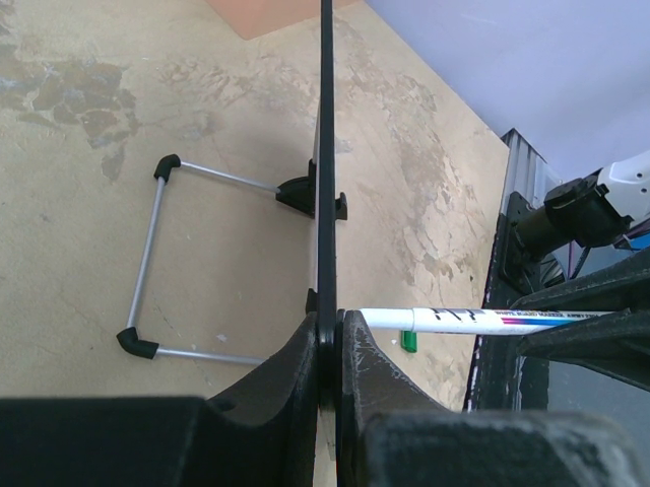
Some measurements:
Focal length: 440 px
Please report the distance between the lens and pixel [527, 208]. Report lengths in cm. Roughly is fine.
The camera is 68 centimetres from pixel [527, 208].

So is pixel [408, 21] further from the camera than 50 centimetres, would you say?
Yes.

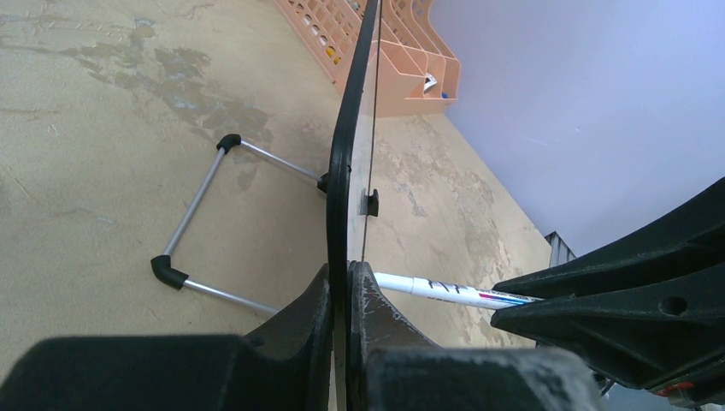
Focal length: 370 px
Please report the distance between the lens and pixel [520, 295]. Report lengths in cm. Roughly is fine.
The camera is 20 centimetres from pixel [520, 295].

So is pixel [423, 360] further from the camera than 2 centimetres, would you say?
Yes.

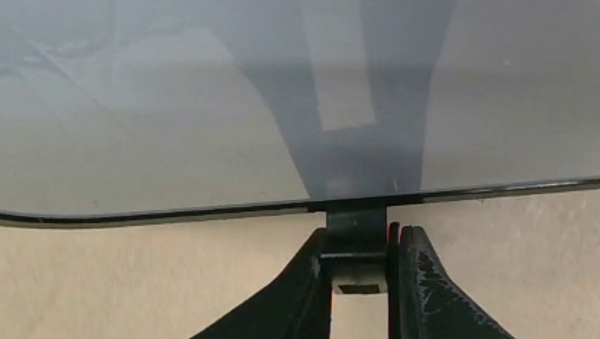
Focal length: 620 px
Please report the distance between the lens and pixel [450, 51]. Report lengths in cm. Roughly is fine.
The camera is 9 centimetres from pixel [450, 51].

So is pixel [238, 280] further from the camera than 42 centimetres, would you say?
No.

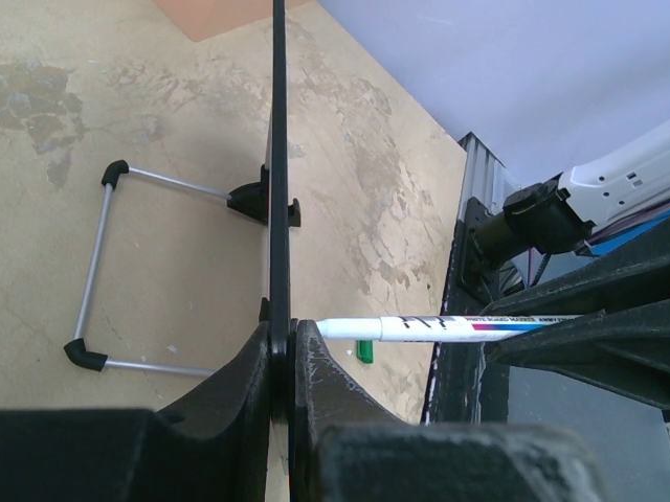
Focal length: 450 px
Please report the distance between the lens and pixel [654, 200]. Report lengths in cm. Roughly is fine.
The camera is 48 centimetres from pixel [654, 200].

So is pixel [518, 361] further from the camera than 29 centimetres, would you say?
No.

